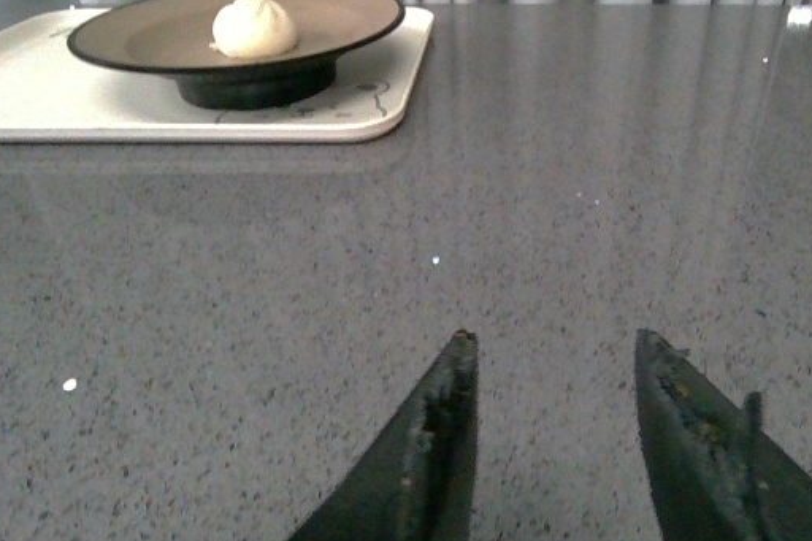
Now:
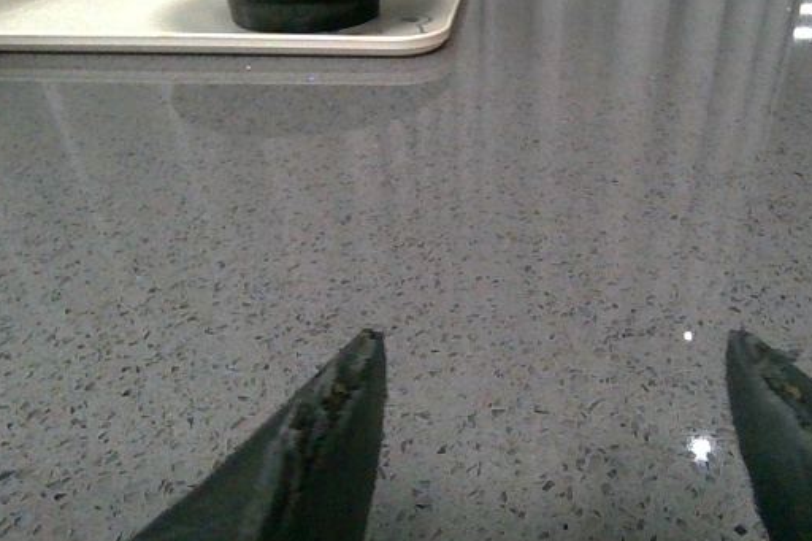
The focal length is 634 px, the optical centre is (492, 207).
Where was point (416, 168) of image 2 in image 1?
[358, 315]
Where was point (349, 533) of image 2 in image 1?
on the gripper
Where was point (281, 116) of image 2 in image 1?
[220, 237]
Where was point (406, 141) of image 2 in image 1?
[351, 274]
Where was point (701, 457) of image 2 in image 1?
out of view
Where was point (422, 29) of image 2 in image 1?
[379, 103]
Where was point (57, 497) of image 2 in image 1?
out of view
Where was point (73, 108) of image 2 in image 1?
out of view
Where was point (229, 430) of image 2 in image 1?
out of view
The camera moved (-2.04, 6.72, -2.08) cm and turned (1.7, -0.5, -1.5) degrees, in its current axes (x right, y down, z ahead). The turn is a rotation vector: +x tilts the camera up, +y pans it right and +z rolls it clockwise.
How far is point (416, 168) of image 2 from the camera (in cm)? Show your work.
In image 1: (358, 315)
Lens distortion: small
Corrected for the turn = (358, 315) rotated by (-1.7, 0.5, 1.5) degrees = (360, 331)
Disparity in y = 331 - 168 = 163 px
Pixels from centre = 331 - 207 = 124 px
Depth = (focal length * move down - pixels from centre * move ahead) / disparity = (634 * 6.72 - 124 * (-2.08)) / 163 = (4260.48 - (-257.92)) / 163 = 4518.4 / 163 = 27.7 cm
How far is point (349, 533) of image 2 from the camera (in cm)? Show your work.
In image 1: it moves with the camera, so can't triangulate
Estimated depth ≈ 8.6 cm
